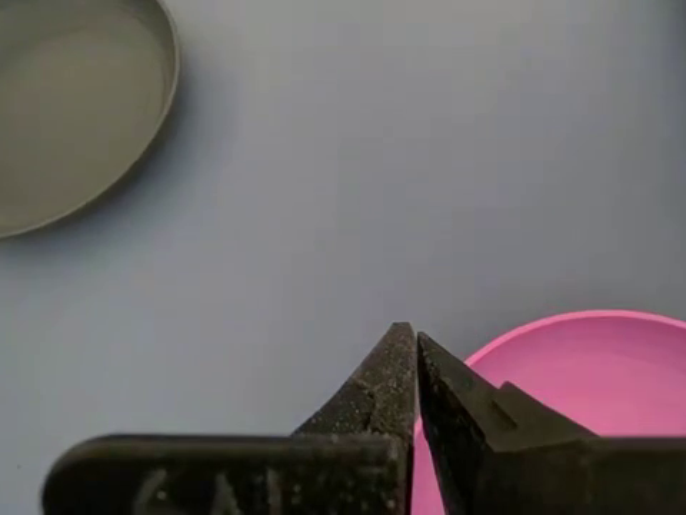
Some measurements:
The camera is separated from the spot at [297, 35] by 12 in.
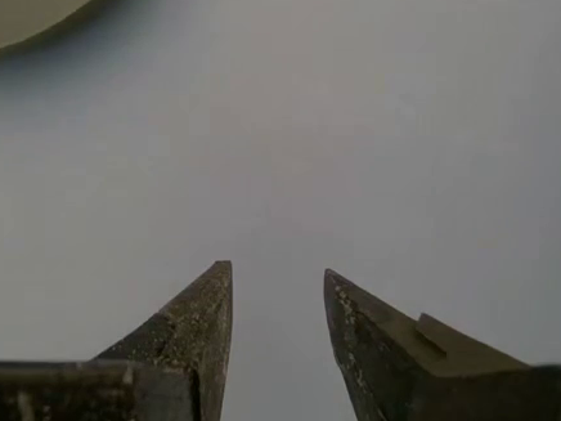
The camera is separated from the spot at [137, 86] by 8 in.
